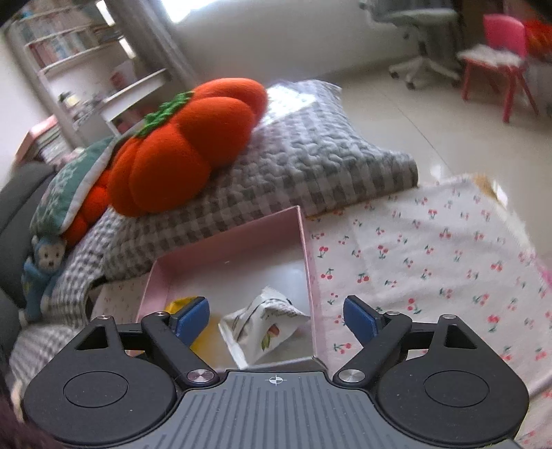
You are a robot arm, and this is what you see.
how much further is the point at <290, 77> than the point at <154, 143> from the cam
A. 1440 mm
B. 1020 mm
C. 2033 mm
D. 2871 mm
A
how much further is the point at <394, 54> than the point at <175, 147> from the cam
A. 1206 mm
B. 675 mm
A
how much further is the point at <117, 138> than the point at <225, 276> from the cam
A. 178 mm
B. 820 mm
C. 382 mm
C
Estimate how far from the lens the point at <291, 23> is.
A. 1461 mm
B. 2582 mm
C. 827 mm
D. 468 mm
A
